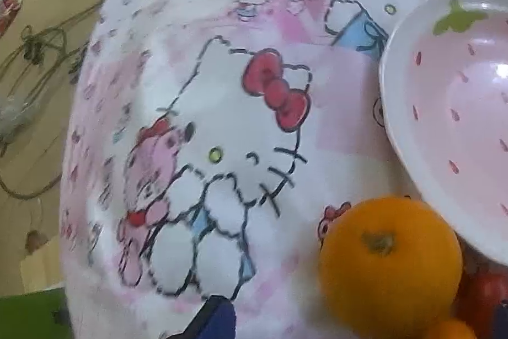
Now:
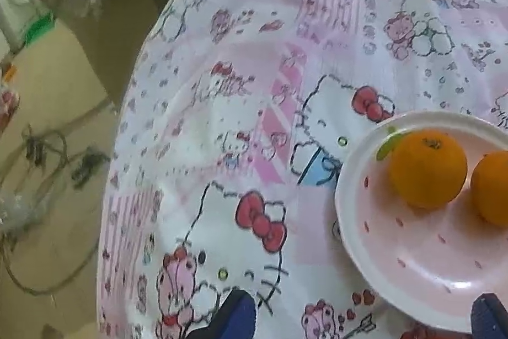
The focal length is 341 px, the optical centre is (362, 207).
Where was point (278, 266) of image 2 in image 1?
[293, 149]
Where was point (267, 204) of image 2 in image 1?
[287, 67]
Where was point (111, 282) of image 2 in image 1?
[78, 171]
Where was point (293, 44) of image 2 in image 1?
out of view
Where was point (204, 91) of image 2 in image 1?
out of view
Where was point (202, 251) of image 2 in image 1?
[190, 123]
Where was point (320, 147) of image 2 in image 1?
[363, 9]
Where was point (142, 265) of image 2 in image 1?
[111, 145]
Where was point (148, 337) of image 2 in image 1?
[107, 240]
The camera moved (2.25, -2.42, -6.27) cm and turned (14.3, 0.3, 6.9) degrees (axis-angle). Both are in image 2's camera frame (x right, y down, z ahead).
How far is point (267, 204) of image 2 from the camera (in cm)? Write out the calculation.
Same point in image 1: (287, 67)
Lens distortion: too large to triangulate
Estimated depth ≈ 24.6 cm
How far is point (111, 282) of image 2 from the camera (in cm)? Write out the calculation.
Same point in image 1: (78, 171)
Lens distortion: too large to triangulate
Estimated depth ≈ 24.3 cm
